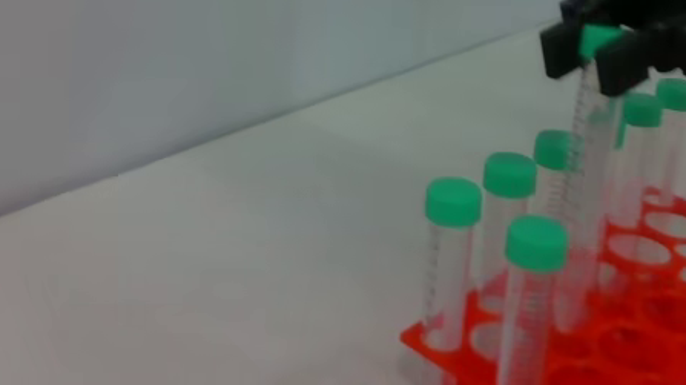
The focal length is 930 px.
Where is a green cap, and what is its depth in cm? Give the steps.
Pixel: (536, 238)
Edge pixels: (507, 244), (567, 244)
Size in pixels = 567 - 507 = 60 px
Actual size ≈ 2.0 cm
Depth = focal length * actual size / size in pixels = 930 * 2.0 / 60 = 31.0 cm
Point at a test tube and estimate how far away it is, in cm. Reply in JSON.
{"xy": [453, 203], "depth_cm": 34.5}
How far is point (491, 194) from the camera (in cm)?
37.5
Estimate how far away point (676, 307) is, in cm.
41.1
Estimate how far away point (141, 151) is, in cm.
61.1
